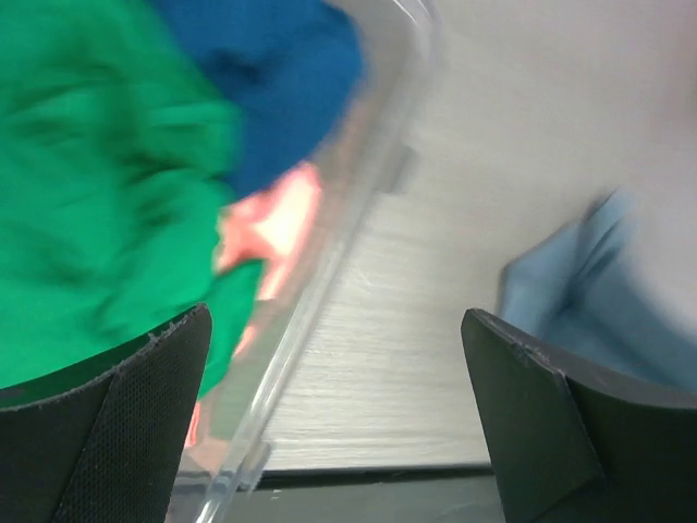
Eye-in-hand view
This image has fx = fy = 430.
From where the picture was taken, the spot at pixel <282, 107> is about 26.7 cm away.
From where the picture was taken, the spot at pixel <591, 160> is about 47.4 cm away.
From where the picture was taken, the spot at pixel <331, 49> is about 27.1 cm away.
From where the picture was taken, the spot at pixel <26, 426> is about 6.1 cm away.
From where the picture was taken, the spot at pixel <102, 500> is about 8.1 cm away.
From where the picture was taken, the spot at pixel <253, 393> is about 36.6 cm away.
